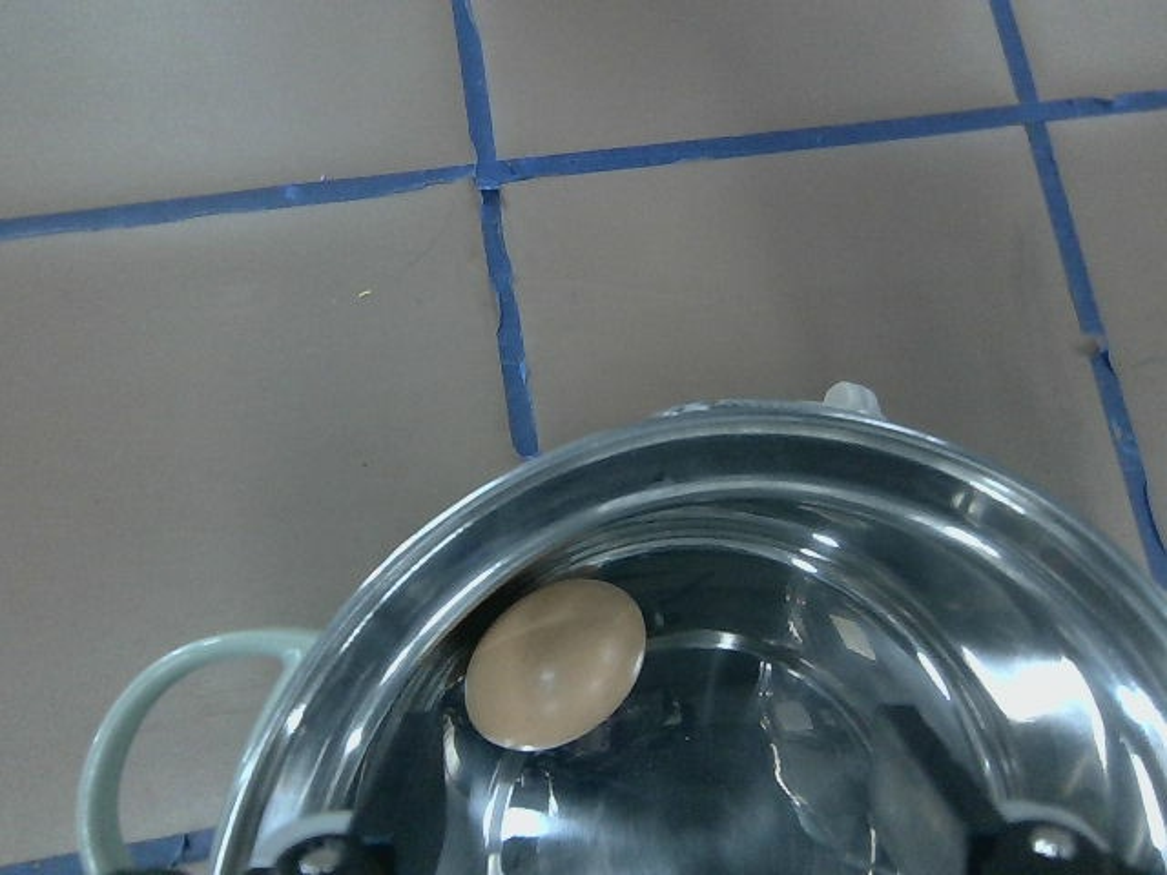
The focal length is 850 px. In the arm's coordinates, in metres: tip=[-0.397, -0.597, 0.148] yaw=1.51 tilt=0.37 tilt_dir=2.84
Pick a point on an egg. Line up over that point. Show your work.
Egg: pixel (553, 669)
Spot straight below the gripper: (608, 714)
Error right in the image: about -0.016 m
Error up in the image: about 0.012 m
Image right, in the arm's axes = (cos(yaw), sin(yaw)) = (cos(1.51), sin(1.51)) = (0.061, 0.998)
Image up, in the arm's axes = (-sin(yaw), cos(yaw)) = (-0.998, 0.061)
Move = error right * image right + error up * image up = -0.016 * (0.061, 0.998) + 0.012 * (-0.998, 0.061) = (-0.013, -0.015) m
New position = tip + move = (-0.397, -0.597) + (-0.013, -0.015) = (-0.410, -0.612) m
Distance to move = sqrt((-0.013)^2 + (-0.015)^2) = 0.01985 m
Lined up before the move (within 0.02 m)? 0.01985 < 0.02, so yes
